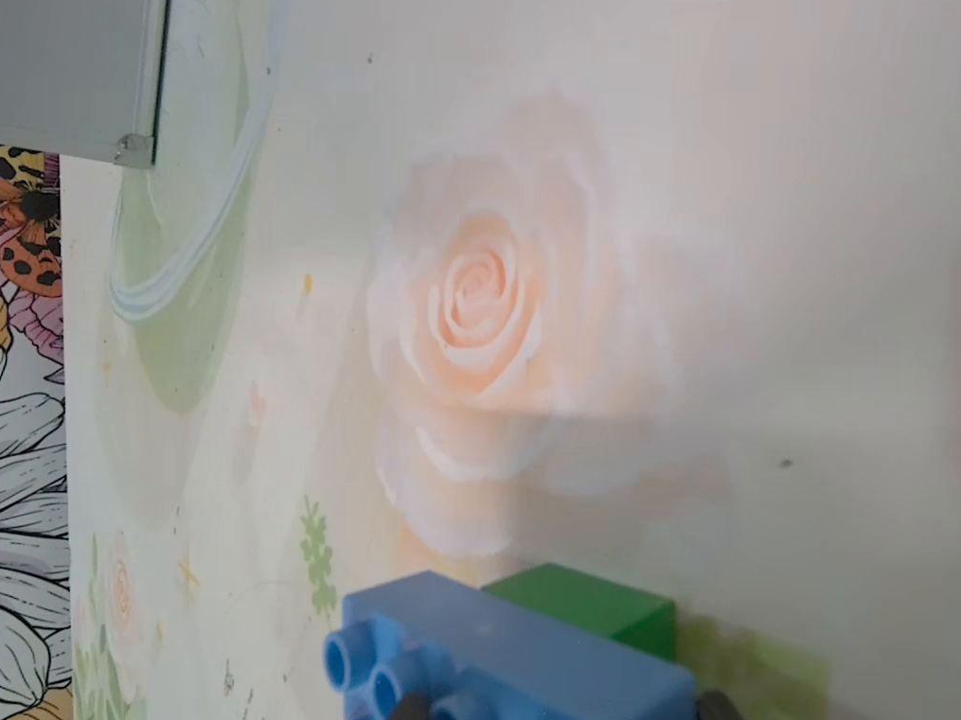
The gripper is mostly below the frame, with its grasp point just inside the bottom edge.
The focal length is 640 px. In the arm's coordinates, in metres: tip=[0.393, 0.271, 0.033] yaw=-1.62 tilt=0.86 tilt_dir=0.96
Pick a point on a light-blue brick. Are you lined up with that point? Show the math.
Light-blue brick: pixel (555, 664)
Going straight down, the gripper lands at: (565, 715)
Gap right in the picture ≈ -0.004 m
Gap up in the picture ≈ 0.006 m
Picture right, in the arm's axes = (cos(yaw), sin(yaw)) = (cos(-1.62), sin(-1.62)) = (-0.049, -0.999)
Picture up, in the arm's axes = (-sin(yaw), cos(yaw)) = (0.999, -0.049)
Move = gap right * picture right + gap up * picture up = -0.004 * (-0.049, -0.999) + 0.006 * (0.999, -0.049) = (0.006, 0.004) m
New position = tip + move = (0.393, 0.271) + (0.006, 0.004) = (0.399, 0.275) m
Distance to move = sqrt(0.006^2 + 0.004^2) = 0.007 m
Lined up (within 0.02 m)? 0.007 < 0.02, so yes
